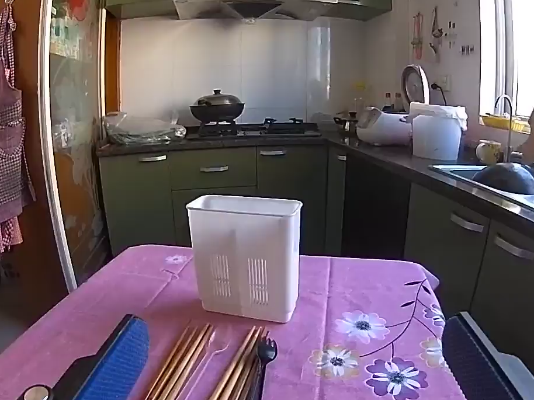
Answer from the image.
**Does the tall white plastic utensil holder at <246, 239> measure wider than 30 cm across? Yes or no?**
No.

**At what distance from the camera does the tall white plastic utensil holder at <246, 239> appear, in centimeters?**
44.4

